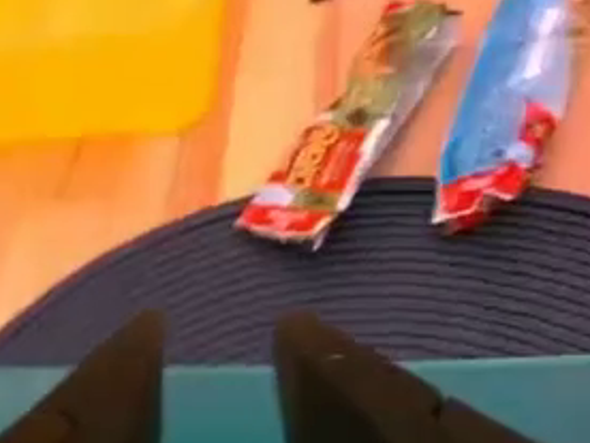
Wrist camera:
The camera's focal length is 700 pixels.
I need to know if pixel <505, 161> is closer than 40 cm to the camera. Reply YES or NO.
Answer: YES
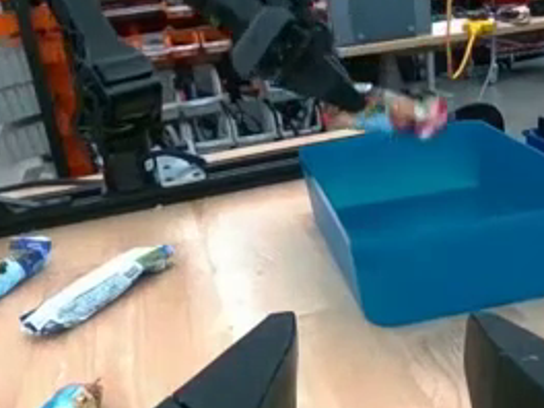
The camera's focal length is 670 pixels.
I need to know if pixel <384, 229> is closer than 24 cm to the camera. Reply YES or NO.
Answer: NO
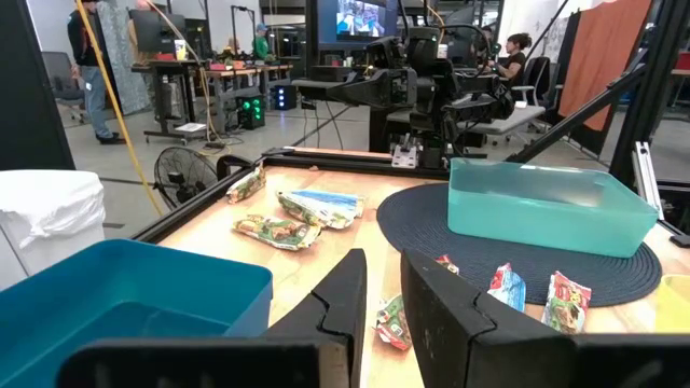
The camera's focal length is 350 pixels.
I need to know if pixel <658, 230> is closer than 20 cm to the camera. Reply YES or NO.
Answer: NO
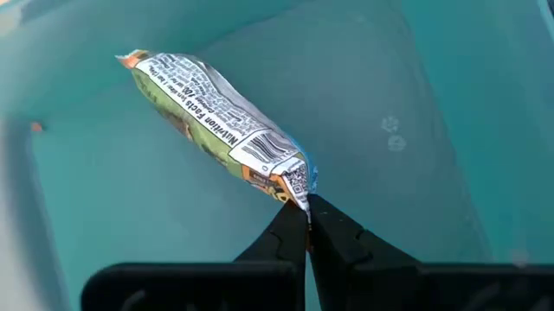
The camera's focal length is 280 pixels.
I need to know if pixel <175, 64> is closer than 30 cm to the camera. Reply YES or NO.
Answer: YES
